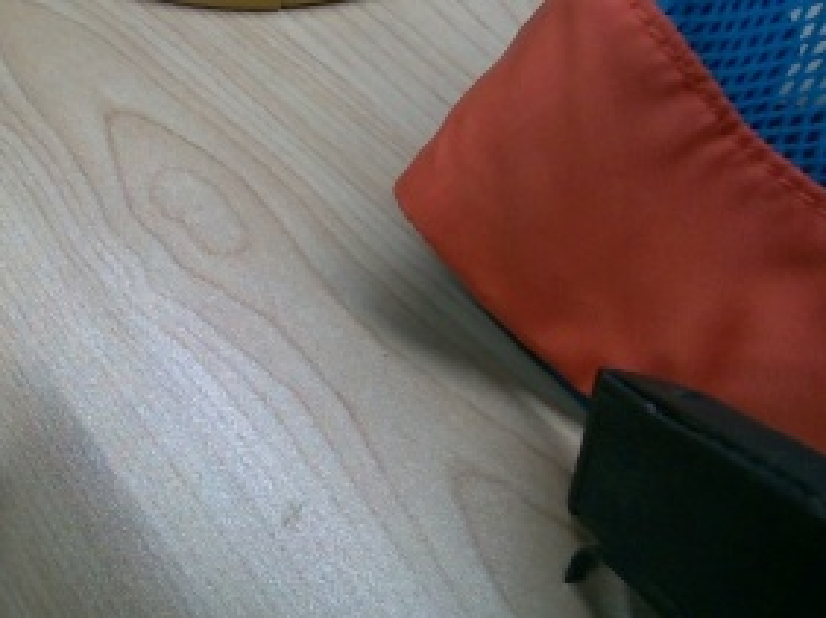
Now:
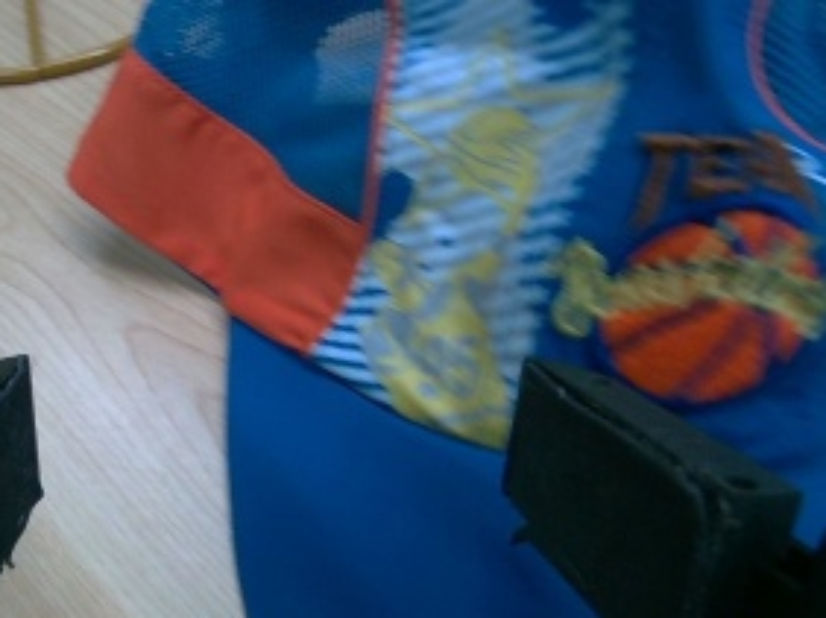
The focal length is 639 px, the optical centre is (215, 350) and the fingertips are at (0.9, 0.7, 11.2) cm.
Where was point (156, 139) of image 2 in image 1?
[612, 155]
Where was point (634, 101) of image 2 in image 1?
out of view
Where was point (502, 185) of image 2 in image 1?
out of view
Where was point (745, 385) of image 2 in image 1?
out of view
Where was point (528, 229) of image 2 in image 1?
out of view
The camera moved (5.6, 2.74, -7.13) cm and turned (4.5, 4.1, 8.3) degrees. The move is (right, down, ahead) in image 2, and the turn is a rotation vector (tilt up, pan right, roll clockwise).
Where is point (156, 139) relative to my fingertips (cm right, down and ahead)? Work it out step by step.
In image 1: (612, 155)
Lens distortion: small
With the camera's turn undone = (612, 155) rotated by (-4.5, -4.1, -8.3) degrees = (517, 167)
Shift in x = 517 − 156 = 361 px
Pixels from centre = 517 − 215 = 302 px
Depth = (focal length × move right − pixels from centre × move ahead) ÷ shift = (639 × 5.6 − 302 × (-7.13)) ÷ 361 = (3578.4 − (-2153.26)) ÷ 361 = 5731.66 ÷ 361 = 15.9 cm
Right of the camera = (x − centre x) × depth ÷ focal length = (156 − 215) × 15.9 ÷ 639 = -1.5 cm
Down from the camera = (y − centre y) × depth ÷ focal length = (139 − 350) × 15.9 ÷ 639 = -5.3 cm
From the fingertips = (right, down, depth) − fingertips = (-1.5, -5.3, 15.9) − (0.9, 0.7, 11.2) = (-2.4, -6.0, 4.7) cm
Between the fingers? no
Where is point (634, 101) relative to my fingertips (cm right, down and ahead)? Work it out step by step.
In image 1: out of view, so can't triangulate
Estimated depth ≈ 9.8 cm
Right of the camera = (x − centre x) × depth ÷ focal length = (634 − 215) × 9.8 ÷ 639 = 6.4 cm
Down from the camera = (y − centre y) × depth ÷ focal length = (101 − 350) × 9.8 ÷ 639 = -3.8 cm
From the fingertips = (right, down, depth) − fingertips = (6.4, -3.8, 9.8) − (0.9, 0.7, 11.2) = (5.5, -4.5, -1.4) cm
Between the fingers? no
